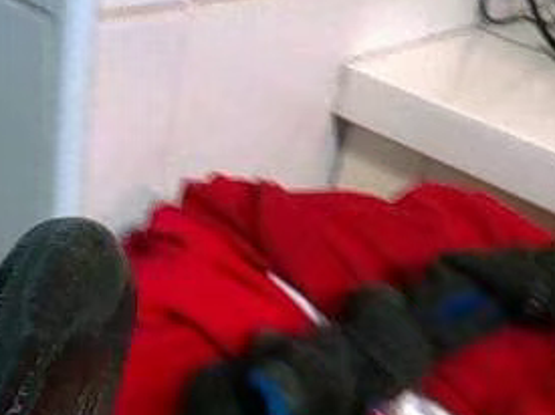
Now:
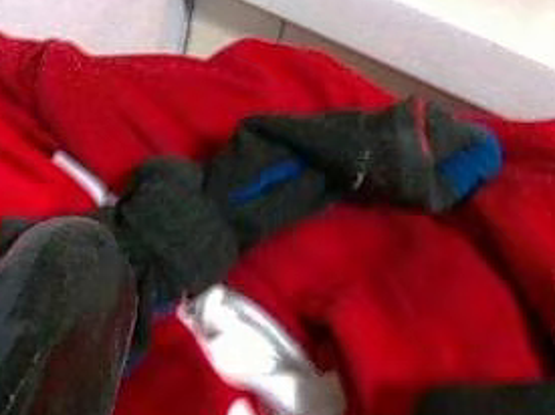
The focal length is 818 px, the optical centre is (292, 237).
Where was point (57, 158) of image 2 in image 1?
[271, 277]
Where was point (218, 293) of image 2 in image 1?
[415, 398]
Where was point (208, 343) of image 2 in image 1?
out of view
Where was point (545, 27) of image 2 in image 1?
out of view
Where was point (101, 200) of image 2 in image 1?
[315, 317]
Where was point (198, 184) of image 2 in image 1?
[404, 307]
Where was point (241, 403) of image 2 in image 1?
out of view
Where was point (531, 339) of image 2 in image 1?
out of view
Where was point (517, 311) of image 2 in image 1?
out of view
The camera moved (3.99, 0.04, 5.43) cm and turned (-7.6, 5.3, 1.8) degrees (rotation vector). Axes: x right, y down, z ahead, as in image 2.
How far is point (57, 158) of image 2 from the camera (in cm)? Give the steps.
Same point in image 1: (271, 277)
Lens distortion: small
Corrected for the turn = (271, 277) rotated by (7.6, -5.3, -1.8) degrees = (194, 170)
Shift in x = 194 - 57 = 137 px
Pixels from centre = 194 - 292 = -98 px
Depth = (focal length × move right - pixels from centre × move ahead) / shift = (818 × 3.99 - (-98) × 5.43) / 137 = (3263.82 - (-532.14)) / 137 = 3795.96 / 137 = 27.7 cm
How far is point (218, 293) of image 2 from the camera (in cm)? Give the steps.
Same point in image 1: (415, 398)
Lens distortion: small
Corrected for the turn = (415, 398) rotated by (7.6, -5.3, -1.8) degrees = (340, 284)
Shift in x = 340 - 218 = 122 px
Pixels from centre = 340 - 292 = 48 px
Depth = (focal length × move right - pixels from centre × move ahead) / shift = (818 × 3.99 - 48 × 5.43) / 122 = (3263.82 - 260.64) / 122 = 3003.18 / 122 = 24.6 cm
